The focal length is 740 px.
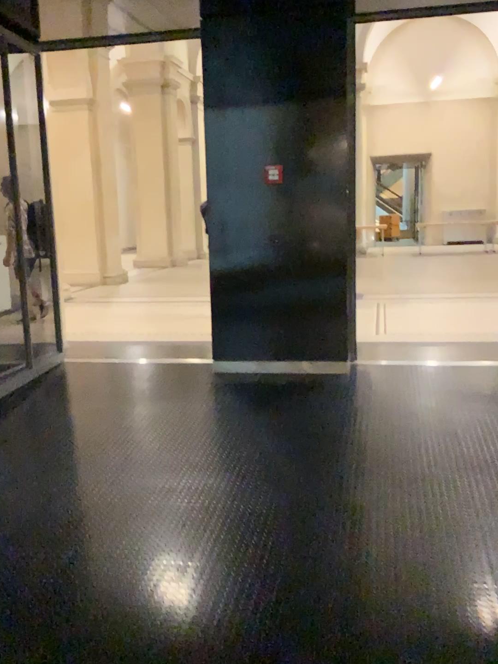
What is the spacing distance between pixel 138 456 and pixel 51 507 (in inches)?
27.4

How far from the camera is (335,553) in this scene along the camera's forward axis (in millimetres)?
2938

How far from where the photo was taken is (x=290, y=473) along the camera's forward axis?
3.70 m

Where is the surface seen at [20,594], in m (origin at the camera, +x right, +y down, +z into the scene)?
(-0.85, 0.97, 2.70)

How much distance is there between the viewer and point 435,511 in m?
3.24

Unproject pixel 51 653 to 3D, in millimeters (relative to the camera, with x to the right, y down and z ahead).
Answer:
(-638, 1041, 2363)

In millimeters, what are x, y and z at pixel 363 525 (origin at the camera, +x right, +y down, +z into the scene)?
(483, 821, 3148)

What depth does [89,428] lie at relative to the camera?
179 inches

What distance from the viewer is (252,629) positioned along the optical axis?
2.47 metres

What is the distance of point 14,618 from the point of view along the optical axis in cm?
255

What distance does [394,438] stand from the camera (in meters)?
4.11

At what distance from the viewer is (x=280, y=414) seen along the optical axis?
4.58m

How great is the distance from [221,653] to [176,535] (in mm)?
800

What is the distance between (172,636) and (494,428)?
2453 mm

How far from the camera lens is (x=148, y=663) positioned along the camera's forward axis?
2.31m
